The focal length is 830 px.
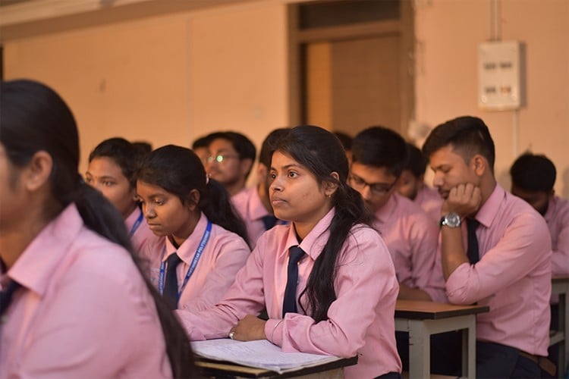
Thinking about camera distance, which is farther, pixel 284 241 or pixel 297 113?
pixel 297 113

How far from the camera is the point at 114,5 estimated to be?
631 cm

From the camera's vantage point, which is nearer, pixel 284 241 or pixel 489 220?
pixel 284 241

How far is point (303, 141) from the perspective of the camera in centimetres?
260

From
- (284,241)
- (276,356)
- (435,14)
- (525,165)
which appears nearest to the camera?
(276,356)

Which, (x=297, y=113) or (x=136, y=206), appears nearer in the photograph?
(x=136, y=206)

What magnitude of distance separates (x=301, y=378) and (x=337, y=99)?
179 inches

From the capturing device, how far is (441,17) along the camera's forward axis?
5742mm

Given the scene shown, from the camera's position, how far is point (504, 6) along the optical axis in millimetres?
5480

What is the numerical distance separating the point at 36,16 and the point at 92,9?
57 centimetres

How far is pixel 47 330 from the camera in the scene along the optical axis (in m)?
1.31

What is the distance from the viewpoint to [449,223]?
3367 millimetres

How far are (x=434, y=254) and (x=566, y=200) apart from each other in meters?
1.26

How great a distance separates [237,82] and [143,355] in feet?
18.0

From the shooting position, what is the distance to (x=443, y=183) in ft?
11.6

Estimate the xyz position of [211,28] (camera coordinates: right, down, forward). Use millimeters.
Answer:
(-605, -1332, 6883)

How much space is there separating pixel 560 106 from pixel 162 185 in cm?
321

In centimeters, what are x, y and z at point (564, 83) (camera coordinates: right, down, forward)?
(178, -68, 530)

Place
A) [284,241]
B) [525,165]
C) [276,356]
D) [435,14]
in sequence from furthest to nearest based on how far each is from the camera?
[435,14] > [525,165] > [284,241] > [276,356]

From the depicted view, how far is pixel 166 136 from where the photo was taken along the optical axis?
7.24 meters

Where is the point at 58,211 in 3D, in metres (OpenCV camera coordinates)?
(-0.39, 0.04, 1.45)

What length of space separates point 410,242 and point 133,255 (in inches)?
98.7

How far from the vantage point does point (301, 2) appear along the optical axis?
6.33 meters
